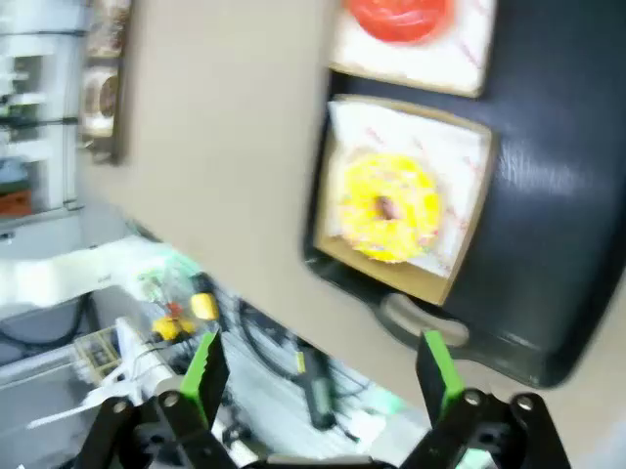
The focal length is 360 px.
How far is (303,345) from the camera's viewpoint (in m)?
0.583

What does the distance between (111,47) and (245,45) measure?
1.250 ft

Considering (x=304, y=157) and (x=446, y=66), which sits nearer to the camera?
(x=446, y=66)

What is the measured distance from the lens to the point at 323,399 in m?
0.583

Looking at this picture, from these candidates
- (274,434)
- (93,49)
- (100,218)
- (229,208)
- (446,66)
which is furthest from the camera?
(100,218)

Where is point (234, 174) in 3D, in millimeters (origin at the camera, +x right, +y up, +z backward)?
(-106, 87, -436)

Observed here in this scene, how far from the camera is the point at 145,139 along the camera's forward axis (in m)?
0.560

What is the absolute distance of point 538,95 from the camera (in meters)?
0.217

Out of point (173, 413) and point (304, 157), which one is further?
point (304, 157)

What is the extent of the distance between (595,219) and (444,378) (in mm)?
213

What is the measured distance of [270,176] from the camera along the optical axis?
0.400m

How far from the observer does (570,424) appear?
0.799 ft

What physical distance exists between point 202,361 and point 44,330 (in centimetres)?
452.6

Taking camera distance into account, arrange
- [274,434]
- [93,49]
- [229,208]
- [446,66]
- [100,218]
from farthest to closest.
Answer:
[100,218] > [274,434] > [93,49] > [229,208] > [446,66]

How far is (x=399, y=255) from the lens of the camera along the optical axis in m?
0.288

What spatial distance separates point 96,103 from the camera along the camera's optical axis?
0.616 metres

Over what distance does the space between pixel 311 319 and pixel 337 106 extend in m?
0.243

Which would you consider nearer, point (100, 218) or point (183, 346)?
point (183, 346)

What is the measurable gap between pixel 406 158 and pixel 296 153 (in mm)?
140

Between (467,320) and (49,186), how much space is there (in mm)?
4217

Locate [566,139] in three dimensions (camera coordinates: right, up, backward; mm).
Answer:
(186, 78, -213)

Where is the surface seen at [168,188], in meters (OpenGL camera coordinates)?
(-0.244, 0.089, -0.541)

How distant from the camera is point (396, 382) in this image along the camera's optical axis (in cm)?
35.9
